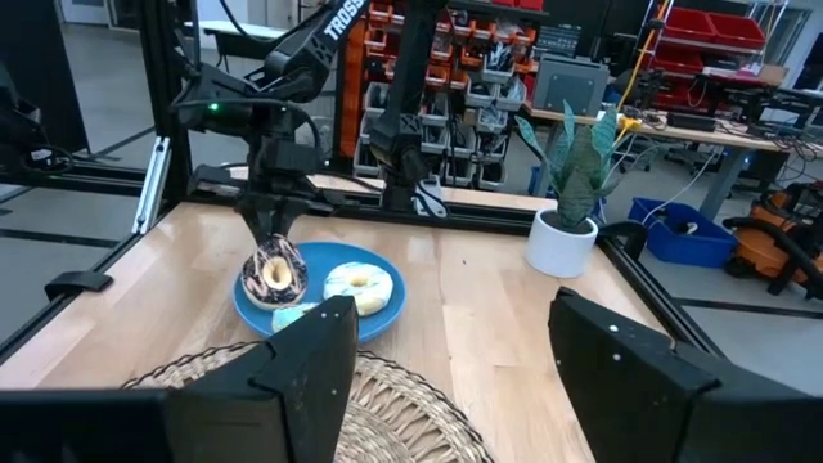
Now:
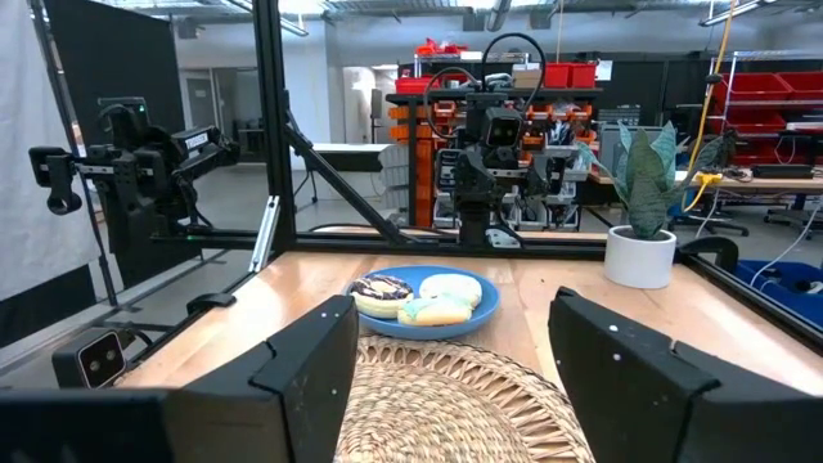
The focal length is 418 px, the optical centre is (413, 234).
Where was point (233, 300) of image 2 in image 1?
[108, 281]
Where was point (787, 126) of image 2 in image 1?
[703, 70]
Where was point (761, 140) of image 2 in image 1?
[680, 81]
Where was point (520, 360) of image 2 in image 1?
[432, 380]
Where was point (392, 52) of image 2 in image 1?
out of view
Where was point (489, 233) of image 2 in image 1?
[414, 199]
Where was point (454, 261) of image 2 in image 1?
[374, 229]
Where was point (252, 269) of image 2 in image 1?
[137, 230]
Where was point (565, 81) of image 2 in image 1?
[512, 1]
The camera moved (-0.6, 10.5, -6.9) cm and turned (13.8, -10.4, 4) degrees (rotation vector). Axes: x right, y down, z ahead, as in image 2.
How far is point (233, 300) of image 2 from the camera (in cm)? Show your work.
Match in image 1: (108, 281)
Lens distortion: small
Without the rotation = (108, 281) rotated by (-13.8, 10.4, -4) degrees = (205, 395)
Disparity in y = 395 − 300 = 95 px
Pixels from centre = 395 − 234 = 161 px
Depth = (focal length × move down − pixels from centre × move ahead) / disparity = (418 × 10.5 − 161 × (-6.9)) / 95 = (4389 − (-1110.9)) / 95 = 5499.9 / 95 = 57.9 cm
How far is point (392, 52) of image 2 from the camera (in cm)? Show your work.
Match in image 1: out of view, so can't triangulate
Depth ≈ 470.4 cm
